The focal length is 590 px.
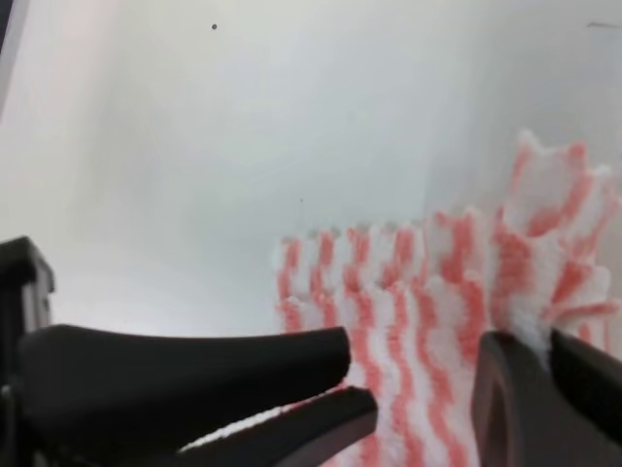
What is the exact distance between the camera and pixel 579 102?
170 mm

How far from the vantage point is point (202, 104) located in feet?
0.838

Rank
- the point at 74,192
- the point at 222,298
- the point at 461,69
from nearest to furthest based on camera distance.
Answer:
the point at 461,69
the point at 222,298
the point at 74,192

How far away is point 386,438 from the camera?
189mm

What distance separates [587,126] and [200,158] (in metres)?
0.150

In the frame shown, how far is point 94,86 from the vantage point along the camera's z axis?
0.300 meters

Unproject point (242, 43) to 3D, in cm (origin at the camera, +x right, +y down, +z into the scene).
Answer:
(-2.4, -8.6, 24.6)

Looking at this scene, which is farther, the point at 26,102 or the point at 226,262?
the point at 26,102

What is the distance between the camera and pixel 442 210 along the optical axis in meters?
0.189

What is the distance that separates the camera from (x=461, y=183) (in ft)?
0.613

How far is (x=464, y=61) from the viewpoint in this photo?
191 mm

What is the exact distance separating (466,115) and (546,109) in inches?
0.94

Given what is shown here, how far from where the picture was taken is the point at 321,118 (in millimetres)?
220

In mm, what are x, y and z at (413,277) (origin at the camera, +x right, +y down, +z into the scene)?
(37, 9, 192)

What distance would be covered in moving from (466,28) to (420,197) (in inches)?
2.20

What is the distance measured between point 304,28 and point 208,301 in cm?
11.4

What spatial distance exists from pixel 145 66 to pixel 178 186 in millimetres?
65

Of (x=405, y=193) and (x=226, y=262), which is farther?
(x=226, y=262)

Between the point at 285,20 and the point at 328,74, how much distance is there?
0.109ft

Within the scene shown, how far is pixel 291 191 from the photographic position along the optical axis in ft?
0.734

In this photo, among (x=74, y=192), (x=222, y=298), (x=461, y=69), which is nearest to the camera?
(x=461, y=69)

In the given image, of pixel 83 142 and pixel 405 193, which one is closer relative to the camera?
pixel 405 193

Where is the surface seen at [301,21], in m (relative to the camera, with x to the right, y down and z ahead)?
(0.001, -0.088, 0.229)
